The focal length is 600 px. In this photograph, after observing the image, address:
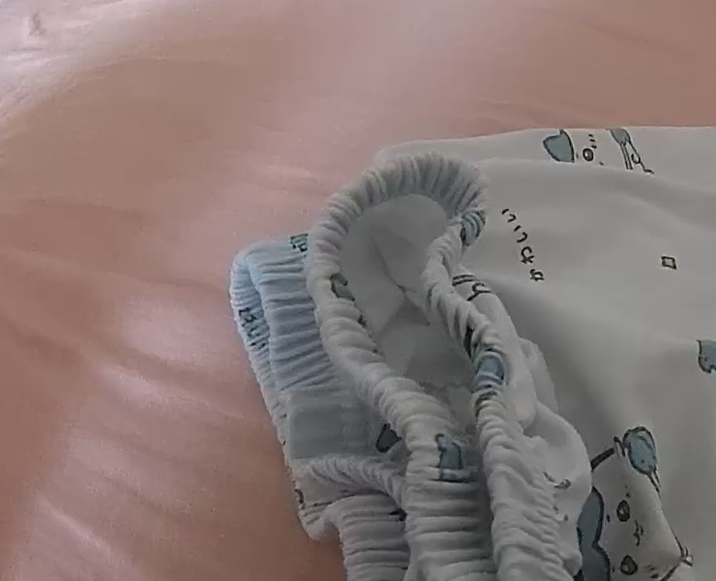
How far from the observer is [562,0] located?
0.348 meters

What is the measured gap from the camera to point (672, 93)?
25.0cm

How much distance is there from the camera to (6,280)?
0.205m

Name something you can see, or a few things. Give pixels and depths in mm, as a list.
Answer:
- gathered elastic waistband [457,534]: 78 mm
- pink bed [89,166]: 253 mm

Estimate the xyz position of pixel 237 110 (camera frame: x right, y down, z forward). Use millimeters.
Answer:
(-58, -85, 265)

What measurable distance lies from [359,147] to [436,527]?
0.173 meters

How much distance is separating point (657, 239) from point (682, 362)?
0.054 metres

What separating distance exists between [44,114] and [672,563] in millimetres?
375

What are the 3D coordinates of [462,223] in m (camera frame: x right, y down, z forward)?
(0.022, -0.014, 0.125)

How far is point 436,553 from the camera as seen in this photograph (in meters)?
0.076

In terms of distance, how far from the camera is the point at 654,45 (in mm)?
293

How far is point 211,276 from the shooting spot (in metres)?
0.184

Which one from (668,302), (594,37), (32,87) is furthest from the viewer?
(32,87)

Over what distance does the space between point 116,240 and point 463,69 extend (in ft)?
0.568

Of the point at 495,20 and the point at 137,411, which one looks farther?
the point at 495,20

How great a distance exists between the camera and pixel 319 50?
306 mm

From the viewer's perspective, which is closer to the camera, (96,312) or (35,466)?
(35,466)

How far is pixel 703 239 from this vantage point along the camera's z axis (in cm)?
16.1
